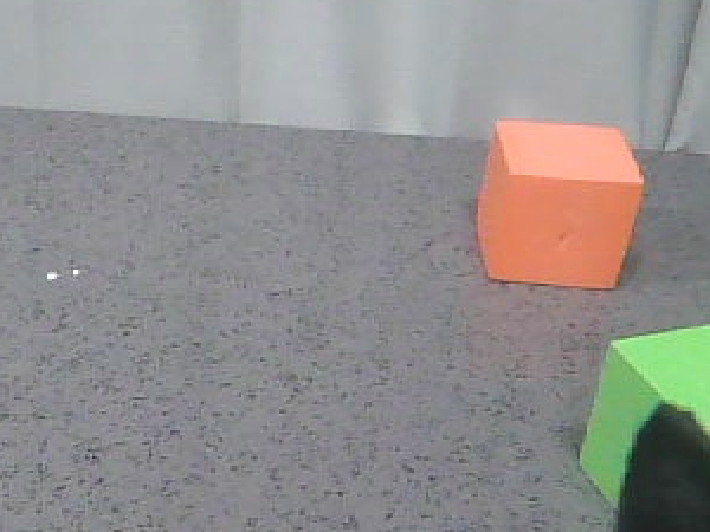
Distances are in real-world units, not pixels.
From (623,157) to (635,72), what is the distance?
0.481 feet

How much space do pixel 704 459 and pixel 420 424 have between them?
0.392m

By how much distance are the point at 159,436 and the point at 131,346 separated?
6.1 centimetres

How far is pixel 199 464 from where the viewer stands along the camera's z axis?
17.74 inches

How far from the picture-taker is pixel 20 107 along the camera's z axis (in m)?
0.700

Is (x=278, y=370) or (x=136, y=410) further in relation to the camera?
(x=278, y=370)

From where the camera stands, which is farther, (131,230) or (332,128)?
(332,128)

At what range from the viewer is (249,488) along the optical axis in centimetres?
44.3

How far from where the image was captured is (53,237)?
580 millimetres

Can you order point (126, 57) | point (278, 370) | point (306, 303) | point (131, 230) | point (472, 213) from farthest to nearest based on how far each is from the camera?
1. point (126, 57)
2. point (472, 213)
3. point (131, 230)
4. point (306, 303)
5. point (278, 370)

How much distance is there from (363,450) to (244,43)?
12.24 inches

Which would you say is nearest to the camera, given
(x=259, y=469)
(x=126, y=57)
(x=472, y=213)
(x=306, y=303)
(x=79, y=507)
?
(x=79, y=507)

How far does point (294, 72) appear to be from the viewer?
70.1 cm

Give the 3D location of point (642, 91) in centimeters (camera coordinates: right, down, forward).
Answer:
(16.9, -10.3, 71.2)

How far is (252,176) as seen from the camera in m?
0.655

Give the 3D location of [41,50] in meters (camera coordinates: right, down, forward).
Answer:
(-0.187, -0.129, 0.682)

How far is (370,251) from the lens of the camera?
1.963ft

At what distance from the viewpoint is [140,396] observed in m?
0.482

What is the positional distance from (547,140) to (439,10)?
13.8 centimetres

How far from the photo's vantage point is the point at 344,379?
50.6 centimetres

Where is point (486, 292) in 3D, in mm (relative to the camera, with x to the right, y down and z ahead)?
(64, 13, 577)

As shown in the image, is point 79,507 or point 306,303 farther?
point 306,303

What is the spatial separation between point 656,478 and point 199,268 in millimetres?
480
